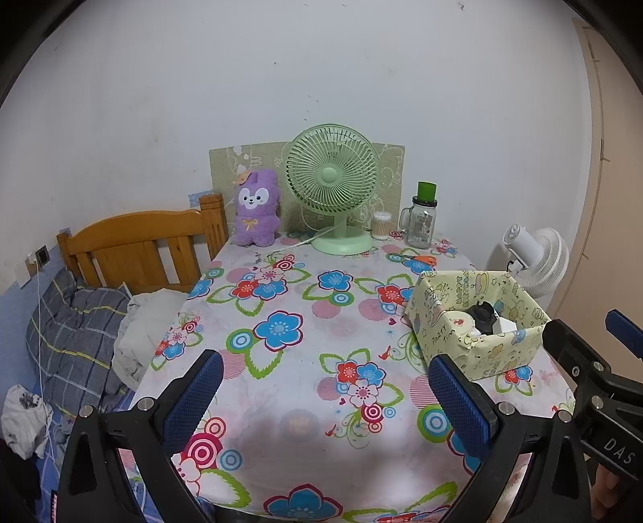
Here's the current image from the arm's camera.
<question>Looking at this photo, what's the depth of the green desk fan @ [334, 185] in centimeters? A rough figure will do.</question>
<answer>50 cm.</answer>
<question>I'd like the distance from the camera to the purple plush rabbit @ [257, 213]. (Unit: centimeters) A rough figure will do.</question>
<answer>64 cm.</answer>
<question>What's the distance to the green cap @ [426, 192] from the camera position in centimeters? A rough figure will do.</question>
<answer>59 cm.</answer>
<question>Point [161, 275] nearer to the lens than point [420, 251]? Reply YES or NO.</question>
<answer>NO.</answer>
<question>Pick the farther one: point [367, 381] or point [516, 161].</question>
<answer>Point [516, 161].</answer>
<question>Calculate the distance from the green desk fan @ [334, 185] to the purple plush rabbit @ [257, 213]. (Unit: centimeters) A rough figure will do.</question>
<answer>24 cm.</answer>
